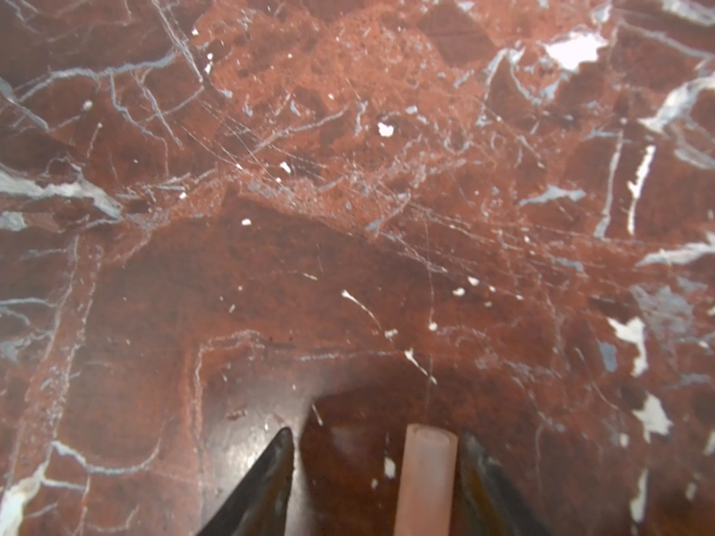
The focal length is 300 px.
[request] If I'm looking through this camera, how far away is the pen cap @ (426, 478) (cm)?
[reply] Looks like 9.2 centimeters.
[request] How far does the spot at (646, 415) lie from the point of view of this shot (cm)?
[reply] Looks like 8.9 centimeters.
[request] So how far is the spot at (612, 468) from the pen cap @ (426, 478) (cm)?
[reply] About 5.7 centimeters, straight-line.
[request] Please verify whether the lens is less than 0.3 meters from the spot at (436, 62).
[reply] Yes.
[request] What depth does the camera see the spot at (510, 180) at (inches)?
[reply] The camera is 4.3 inches from the spot at (510, 180).
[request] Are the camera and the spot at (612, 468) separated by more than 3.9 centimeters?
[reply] Yes.
